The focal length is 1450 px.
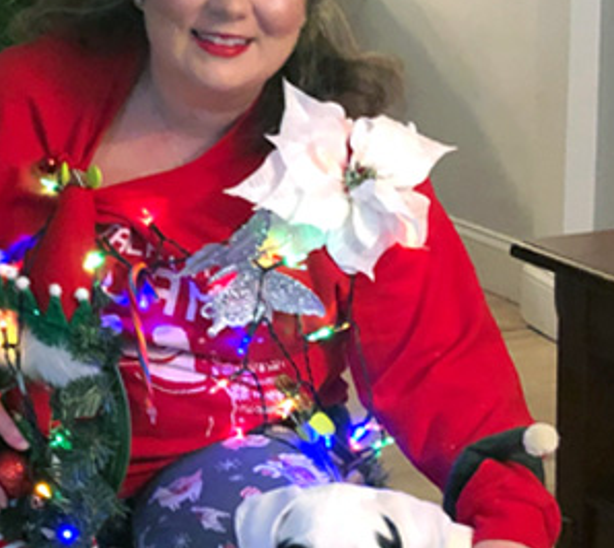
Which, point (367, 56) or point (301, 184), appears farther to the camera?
point (367, 56)

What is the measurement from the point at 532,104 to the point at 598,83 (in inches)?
8.1

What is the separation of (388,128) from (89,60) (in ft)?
1.18

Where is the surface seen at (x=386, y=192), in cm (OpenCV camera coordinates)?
(6, -7, 120)

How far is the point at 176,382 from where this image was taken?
1367 millimetres

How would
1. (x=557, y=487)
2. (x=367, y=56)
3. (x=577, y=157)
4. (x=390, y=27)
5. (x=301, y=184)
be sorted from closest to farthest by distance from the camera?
1. (x=301, y=184)
2. (x=367, y=56)
3. (x=557, y=487)
4. (x=577, y=157)
5. (x=390, y=27)

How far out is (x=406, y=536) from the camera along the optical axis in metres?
1.08

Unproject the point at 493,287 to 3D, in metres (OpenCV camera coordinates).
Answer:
(0.41, 0.03, 3.24)

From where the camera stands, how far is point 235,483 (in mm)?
1298

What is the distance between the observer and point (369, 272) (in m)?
1.23

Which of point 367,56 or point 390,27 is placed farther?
point 390,27

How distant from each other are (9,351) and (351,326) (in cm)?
32

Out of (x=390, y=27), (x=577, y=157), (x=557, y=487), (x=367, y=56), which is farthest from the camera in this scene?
(x=390, y=27)

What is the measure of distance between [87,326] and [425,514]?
0.33m

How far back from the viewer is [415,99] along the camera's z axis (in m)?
3.51

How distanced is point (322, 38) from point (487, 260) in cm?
187

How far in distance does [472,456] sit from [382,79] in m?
0.39

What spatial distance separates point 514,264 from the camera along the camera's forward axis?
3.12 m

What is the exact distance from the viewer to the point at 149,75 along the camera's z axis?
4.70 feet

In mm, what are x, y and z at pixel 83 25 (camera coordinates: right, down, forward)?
(-221, -245, 1451)

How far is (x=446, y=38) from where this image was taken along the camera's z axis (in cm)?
333

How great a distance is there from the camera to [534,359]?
274cm
